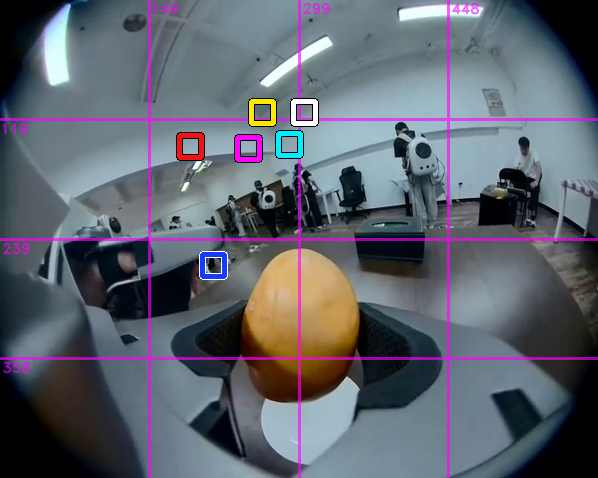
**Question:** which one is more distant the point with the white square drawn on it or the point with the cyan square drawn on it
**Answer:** the point with the cyan square drawn on it

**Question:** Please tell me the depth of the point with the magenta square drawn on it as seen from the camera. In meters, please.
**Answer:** around 3.00 m

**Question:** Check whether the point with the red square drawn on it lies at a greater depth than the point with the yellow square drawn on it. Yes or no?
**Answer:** no

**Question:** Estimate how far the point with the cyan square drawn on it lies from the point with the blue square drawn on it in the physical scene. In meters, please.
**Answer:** around 3.90 m

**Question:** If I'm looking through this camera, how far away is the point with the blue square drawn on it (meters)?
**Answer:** around 3.37 m

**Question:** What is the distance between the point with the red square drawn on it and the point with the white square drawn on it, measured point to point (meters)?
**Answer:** around 2.78 m

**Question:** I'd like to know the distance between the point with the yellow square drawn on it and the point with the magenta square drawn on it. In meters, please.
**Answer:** around 1.25 m

